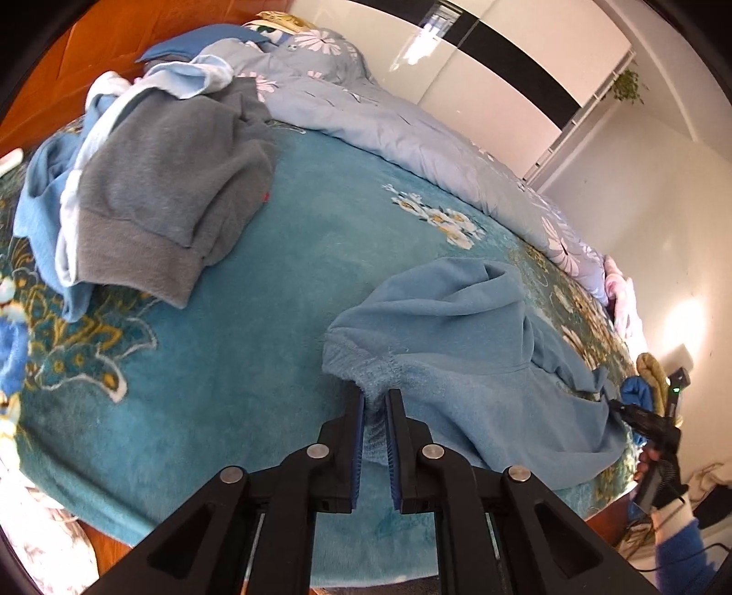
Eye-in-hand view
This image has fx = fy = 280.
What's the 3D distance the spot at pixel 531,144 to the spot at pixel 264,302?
Approx. 219.4 centimeters.

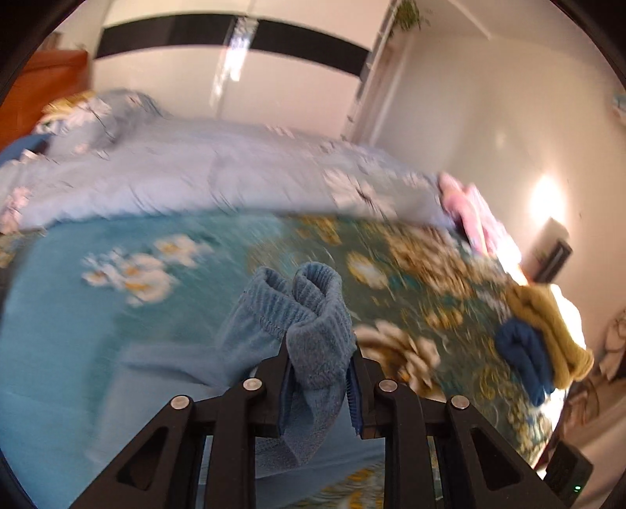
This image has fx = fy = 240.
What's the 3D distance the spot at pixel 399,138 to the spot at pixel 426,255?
Approx. 284.2 centimeters.

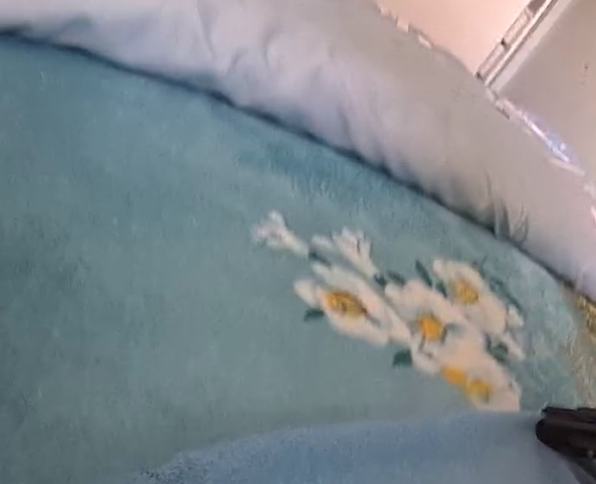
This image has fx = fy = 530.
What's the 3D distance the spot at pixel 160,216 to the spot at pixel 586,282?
Approx. 51.4 centimeters.

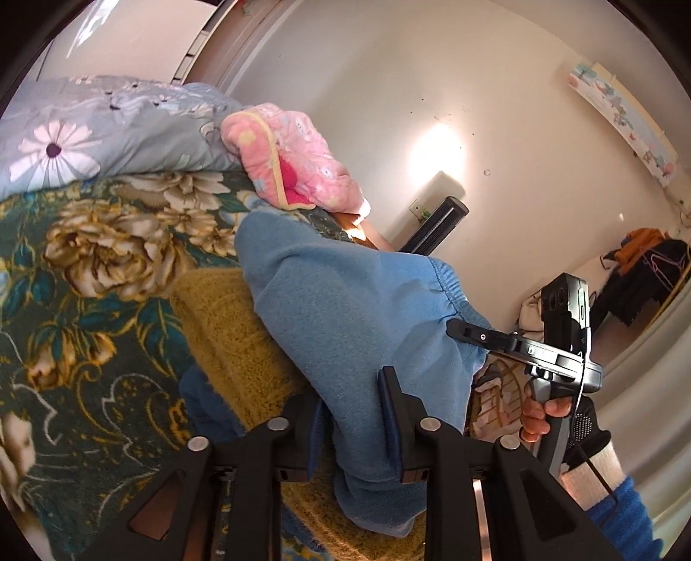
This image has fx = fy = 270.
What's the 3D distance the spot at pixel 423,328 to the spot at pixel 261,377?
Approx. 14.0 centimeters.

